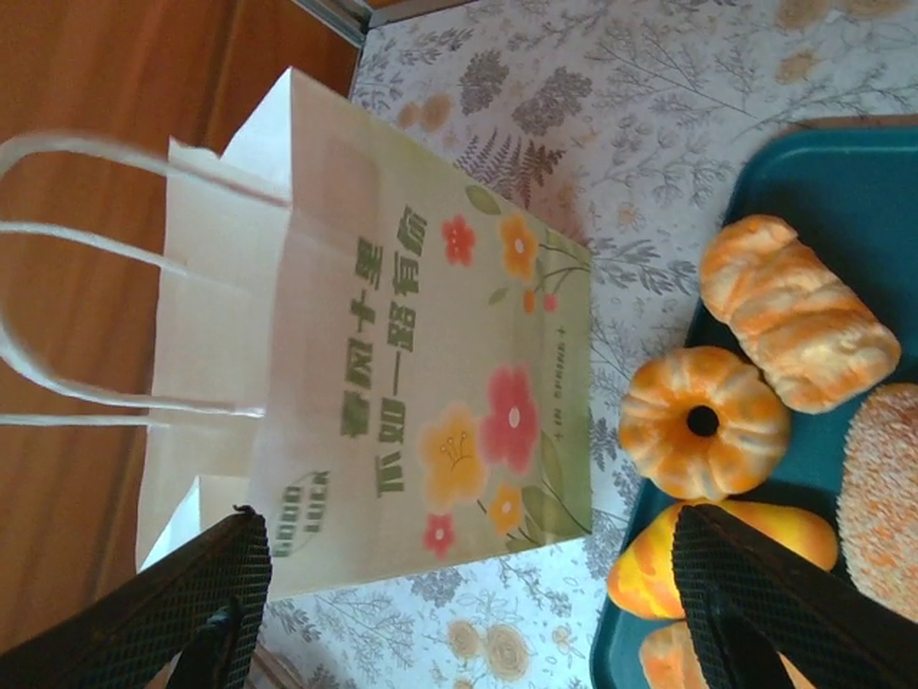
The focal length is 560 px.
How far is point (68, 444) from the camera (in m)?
0.571
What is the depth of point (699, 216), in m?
0.371
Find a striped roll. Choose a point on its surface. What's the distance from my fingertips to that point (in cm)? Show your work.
Where the fingertips would meet: at (472, 537), depth ≈ 9.6 cm
Striped roll: at (796, 309), depth ≈ 28.3 cm
Forward = object depth − fingertip depth = 28.3 − 9.6 = 18.7 cm
Right of the fingertips ≈ 16.9 cm
Down from the fingertips ≈ -5.3 cm
Straight-line distance = √(forward² + right² + down²) = √(18.7² + 16.9² + (-5.3)²) = 25.8 cm
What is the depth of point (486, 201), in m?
0.313
